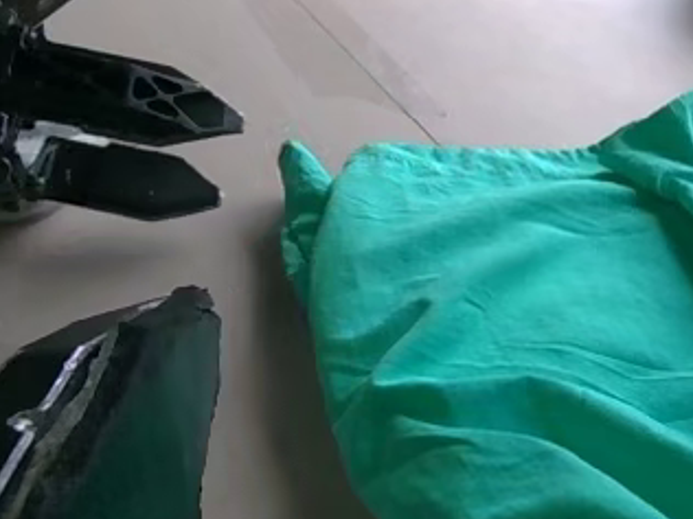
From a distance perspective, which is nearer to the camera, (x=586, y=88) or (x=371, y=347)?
(x=371, y=347)

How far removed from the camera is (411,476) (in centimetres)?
23.3

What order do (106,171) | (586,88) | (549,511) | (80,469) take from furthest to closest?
(586,88), (106,171), (549,511), (80,469)

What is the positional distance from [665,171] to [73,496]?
34.2cm

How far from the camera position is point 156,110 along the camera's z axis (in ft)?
1.09

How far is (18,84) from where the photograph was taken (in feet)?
1.06

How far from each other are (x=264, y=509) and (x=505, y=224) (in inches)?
5.86

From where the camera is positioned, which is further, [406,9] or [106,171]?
[406,9]

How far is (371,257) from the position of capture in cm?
31.7

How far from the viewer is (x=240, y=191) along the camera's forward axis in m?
0.39

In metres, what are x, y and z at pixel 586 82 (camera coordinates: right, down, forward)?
(0.139, -0.103, 0.488)

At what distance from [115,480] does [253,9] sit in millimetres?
533

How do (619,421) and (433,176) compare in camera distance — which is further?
(433,176)

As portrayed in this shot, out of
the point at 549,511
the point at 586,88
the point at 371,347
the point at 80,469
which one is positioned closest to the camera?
the point at 80,469

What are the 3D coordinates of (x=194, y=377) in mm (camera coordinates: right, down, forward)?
(-16, 13, 96)

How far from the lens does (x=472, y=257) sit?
323mm

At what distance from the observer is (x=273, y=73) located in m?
0.50

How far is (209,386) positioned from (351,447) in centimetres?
15.5

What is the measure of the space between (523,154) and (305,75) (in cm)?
15.4

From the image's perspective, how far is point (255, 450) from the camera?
271mm

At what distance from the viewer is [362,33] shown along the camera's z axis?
0.55 metres

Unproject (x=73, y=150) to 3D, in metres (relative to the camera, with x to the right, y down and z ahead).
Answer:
(-0.110, -0.044, 0.360)

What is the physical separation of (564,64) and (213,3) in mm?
239
